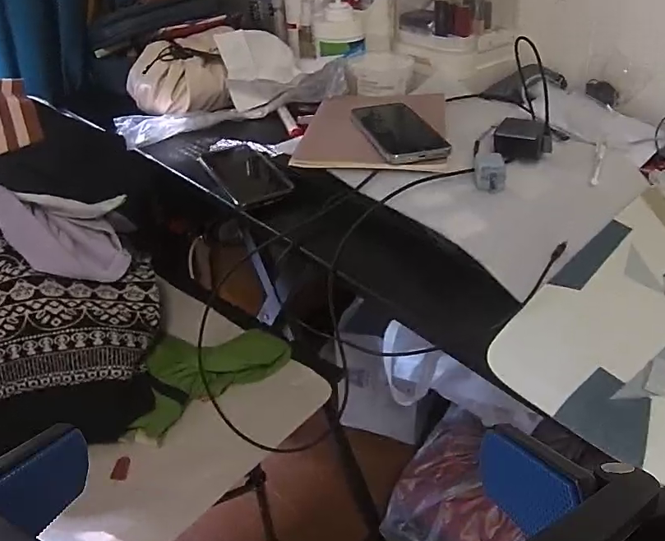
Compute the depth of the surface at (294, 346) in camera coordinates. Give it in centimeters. 85.2
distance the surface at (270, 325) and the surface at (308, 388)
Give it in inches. 7.4
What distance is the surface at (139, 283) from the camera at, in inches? 32.3
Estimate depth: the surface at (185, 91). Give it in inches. 36.2
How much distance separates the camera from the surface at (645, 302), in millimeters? 554
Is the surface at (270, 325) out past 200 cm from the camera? no
